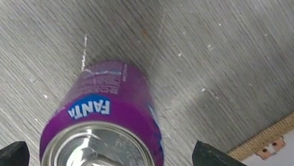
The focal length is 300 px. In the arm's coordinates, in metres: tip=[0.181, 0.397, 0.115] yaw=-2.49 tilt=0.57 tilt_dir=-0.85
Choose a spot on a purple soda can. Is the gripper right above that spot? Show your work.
Purple soda can: pixel (103, 155)
Spot straight below the gripper: (109, 148)
Offset right in the picture ≈ -0.002 m
Offset up in the picture ≈ 0.003 m
Picture right, in the arm's axes = (cos(yaw), sin(yaw)) = (cos(-2.49), sin(-2.49)) = (-0.795, -0.606)
Picture up, in the arm's axes = (-sin(yaw), cos(yaw)) = (0.606, -0.795)
Move = offset right × picture right + offset up × picture up = -0.002 × (-0.795, -0.606) + 0.003 × (0.606, -0.795) = (0.003, -0.001) m
New position = tip + move = (0.181, 0.397) + (0.003, -0.001) = (0.184, 0.396) m
Length of the move = √(0.003² + (-0.001)²) = 0.003 m
Lined up (within 0.02 m)? 0.003 < 0.02, so yes
